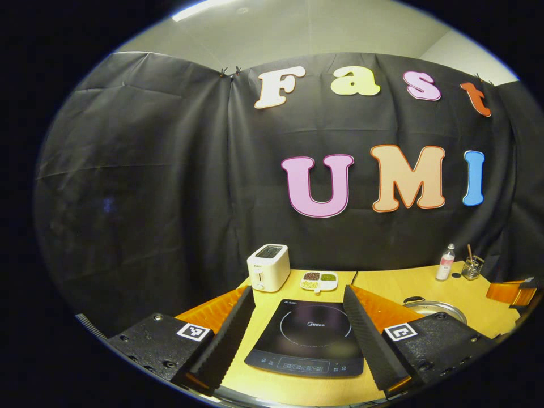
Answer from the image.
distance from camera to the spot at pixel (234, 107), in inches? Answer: 34.6 in
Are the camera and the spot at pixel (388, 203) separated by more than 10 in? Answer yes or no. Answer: Yes
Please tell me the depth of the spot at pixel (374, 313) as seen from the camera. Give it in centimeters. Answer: 8.3 cm
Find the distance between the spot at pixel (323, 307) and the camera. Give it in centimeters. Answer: 44.8 cm
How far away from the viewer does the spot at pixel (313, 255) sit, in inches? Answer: 31.4 in
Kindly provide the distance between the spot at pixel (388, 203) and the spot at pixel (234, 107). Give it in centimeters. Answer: 96.0 cm
